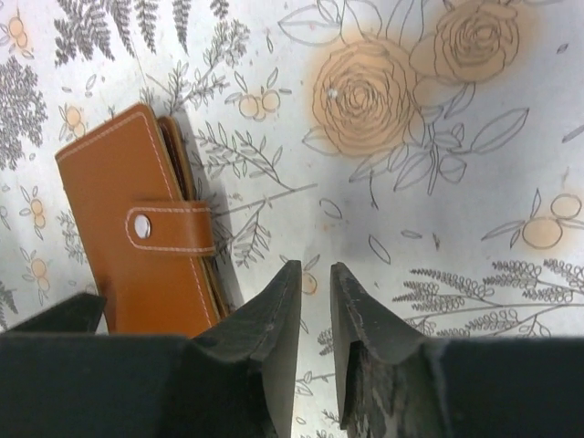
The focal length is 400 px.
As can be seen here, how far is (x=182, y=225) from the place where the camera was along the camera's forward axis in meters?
0.160

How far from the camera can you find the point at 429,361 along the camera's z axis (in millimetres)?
32

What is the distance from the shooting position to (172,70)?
7.08 inches

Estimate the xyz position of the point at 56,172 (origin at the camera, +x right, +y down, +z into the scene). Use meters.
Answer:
(-0.128, -0.026, 0.222)

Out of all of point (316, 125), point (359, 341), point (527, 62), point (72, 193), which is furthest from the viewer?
point (72, 193)

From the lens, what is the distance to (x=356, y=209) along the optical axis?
0.497 ft

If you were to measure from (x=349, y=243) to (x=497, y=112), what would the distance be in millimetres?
70

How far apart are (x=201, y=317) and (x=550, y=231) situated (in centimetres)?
13.6

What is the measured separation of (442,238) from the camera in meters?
0.139

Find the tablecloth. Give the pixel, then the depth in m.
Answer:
(475, 183), 0.132 m

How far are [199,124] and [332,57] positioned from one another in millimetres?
66

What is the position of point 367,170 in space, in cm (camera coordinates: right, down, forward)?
(2.9, -1.8, 14.7)

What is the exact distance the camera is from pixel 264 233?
0.560 feet

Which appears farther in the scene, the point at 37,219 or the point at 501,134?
the point at 37,219

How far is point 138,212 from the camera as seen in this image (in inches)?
6.62

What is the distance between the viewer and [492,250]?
0.433 ft

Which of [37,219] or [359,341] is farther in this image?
[37,219]

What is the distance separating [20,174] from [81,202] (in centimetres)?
7.2
